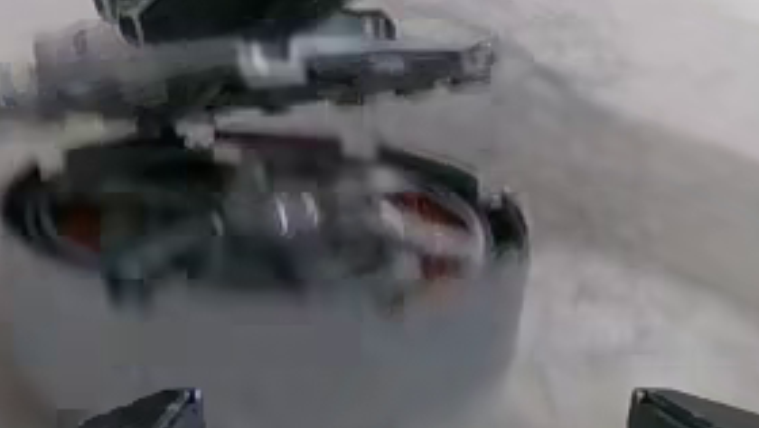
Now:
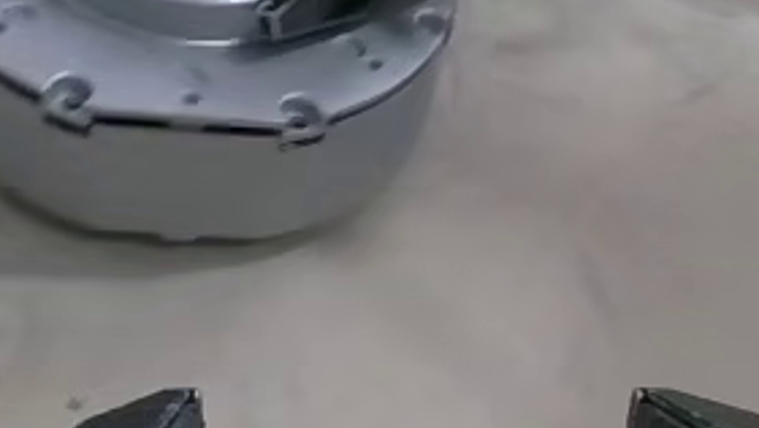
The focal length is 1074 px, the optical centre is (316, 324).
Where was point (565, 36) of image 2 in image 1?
[646, 353]
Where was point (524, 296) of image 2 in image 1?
out of view
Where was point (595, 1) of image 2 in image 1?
[671, 312]
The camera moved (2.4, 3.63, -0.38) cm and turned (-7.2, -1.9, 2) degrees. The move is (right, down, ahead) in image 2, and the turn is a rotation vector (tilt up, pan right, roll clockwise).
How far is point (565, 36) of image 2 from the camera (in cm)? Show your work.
Match in image 1: (646, 353)
Lens distortion: small
Without the rotation = (646, 353) rotated by (7.2, 1.9, -2) degrees = (686, 205)
Disparity in y = 205 - 36 = 169 px
Pixels from centre = 205 - 324 = -119 px
Depth = (focal length · move down - pixels from centre · move ahead) / disparity = (1074 · 3.63 - (-119) · (-0.38)) / 169 = (3898.62 - 45.22) / 169 = 3853.4 / 169 = 22.8 cm
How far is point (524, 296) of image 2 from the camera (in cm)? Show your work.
Match in image 1: out of view, so can't triangulate
Depth ≈ 18.2 cm
